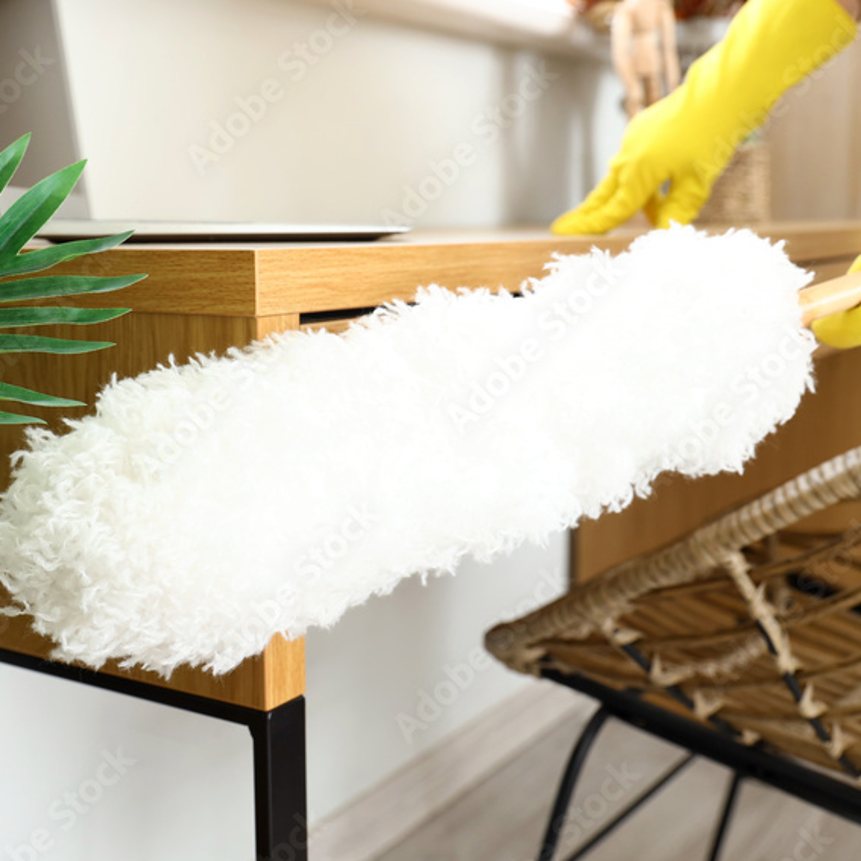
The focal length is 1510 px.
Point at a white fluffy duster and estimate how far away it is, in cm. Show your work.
Location: (391, 447)
Opposite edges: (2, 580), (797, 313)
Size in the image = √((797 - 2)² + (580 - 313)²) = 839 px
Physical size ≈ 34.4 cm
Depth = focal length × physical size / size in the image = 1510 × 34.4 / 839 = 61.9 cm
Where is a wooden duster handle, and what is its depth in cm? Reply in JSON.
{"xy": [838, 293], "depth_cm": 75.7}
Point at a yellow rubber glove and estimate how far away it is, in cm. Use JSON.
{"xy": [717, 107], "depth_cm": 108.0}
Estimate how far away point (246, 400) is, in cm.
60.1
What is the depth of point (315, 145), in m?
1.249
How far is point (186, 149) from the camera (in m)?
1.129
